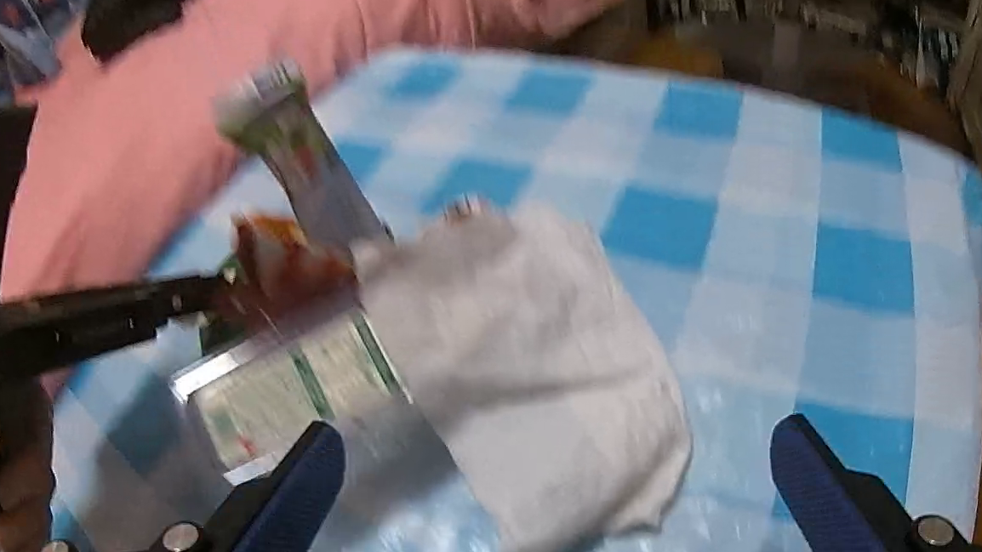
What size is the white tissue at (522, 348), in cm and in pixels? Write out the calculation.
Real span ≈ 13.1 cm
Opposite edges: (452, 222), (625, 530)
Span in the image = sqrt((625 - 452)^2 + (530 - 222)^2) = 353 px
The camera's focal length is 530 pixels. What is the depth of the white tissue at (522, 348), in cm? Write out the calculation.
Distance from the camera = focal length * real span / span in the image = 530 * 13.1 / 353 = 19.7 cm
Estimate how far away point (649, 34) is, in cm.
126.4
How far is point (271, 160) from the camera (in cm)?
18.7
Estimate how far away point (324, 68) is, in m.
0.410
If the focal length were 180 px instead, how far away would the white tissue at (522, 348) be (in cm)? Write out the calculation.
Distance from the camera = focal length * real span / span in the image = 180 * 13.1 / 353 = 6.7 cm
